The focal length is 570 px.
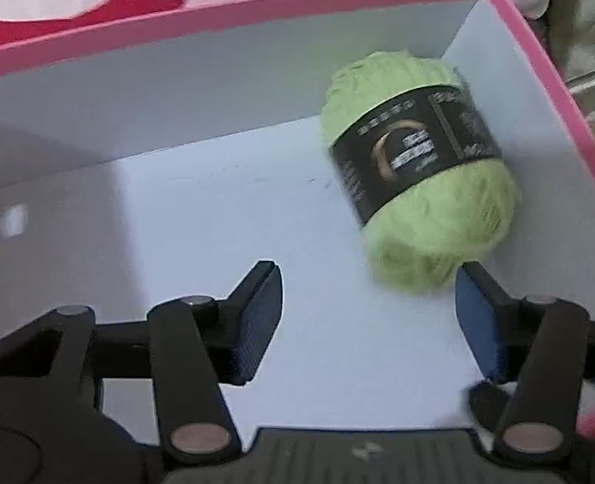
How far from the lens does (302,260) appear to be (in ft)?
0.95

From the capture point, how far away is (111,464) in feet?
0.20

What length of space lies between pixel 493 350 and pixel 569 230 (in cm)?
16.2

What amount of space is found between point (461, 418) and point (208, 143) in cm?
19.9

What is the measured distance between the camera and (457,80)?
0.881ft

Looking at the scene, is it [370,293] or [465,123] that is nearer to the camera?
[465,123]

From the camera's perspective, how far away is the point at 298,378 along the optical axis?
0.27m

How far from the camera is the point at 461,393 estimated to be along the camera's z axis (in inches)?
11.13

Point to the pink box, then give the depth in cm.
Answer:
[577,130], 21.7 cm

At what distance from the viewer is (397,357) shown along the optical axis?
11.16 inches

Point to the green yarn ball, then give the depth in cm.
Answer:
(425, 198), 23.8 cm

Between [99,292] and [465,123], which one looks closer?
[465,123]

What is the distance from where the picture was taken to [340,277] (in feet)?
0.95

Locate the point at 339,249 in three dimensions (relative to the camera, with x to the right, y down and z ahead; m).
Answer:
(0.022, 0.004, 0.295)

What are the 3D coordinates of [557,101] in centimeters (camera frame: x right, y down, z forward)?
(11.3, -5.9, 22.3)

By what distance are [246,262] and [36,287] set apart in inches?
4.28

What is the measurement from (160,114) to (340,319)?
134 millimetres

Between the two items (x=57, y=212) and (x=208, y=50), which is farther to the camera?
(x=57, y=212)

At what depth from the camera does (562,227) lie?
9.62 inches
